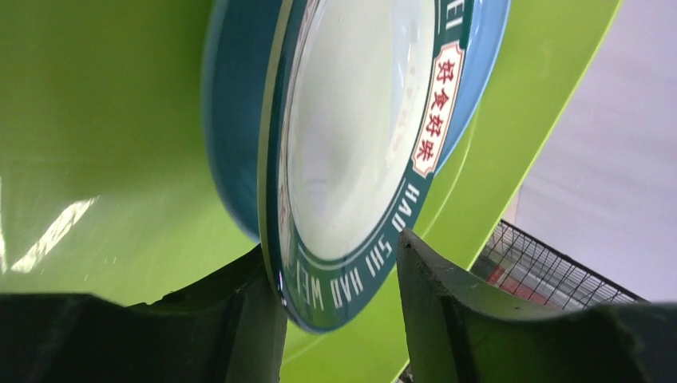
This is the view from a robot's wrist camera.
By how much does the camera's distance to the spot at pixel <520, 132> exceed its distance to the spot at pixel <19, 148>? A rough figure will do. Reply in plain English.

The gap is 131 millimetres.

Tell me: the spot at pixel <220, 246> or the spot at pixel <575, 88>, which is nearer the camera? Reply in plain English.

The spot at pixel <220, 246> is nearer.

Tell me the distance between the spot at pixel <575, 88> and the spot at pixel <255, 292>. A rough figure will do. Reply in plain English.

roughly 225 millimetres

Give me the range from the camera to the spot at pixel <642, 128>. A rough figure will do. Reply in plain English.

362 millimetres or so.

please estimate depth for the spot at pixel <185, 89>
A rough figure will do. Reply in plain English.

Around 127 millimetres.

